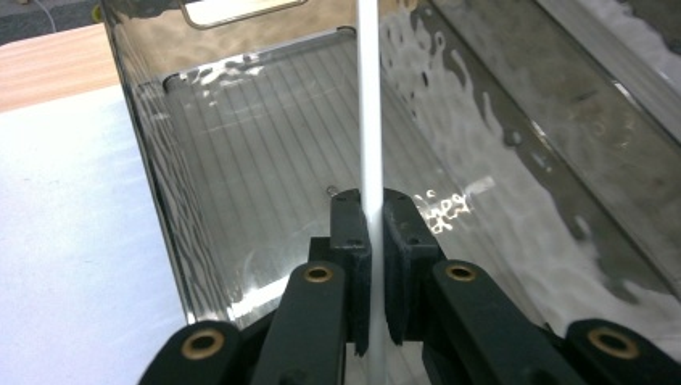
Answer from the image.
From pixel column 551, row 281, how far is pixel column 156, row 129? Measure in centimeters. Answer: Around 20.6 cm.
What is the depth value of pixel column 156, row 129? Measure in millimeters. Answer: Around 169 mm.
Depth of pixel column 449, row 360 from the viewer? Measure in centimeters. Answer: Around 6.7 cm.
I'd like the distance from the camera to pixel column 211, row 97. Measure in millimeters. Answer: Around 237 mm.
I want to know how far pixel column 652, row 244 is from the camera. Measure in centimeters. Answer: Around 17.0 cm.
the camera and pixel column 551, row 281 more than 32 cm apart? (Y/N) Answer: N.
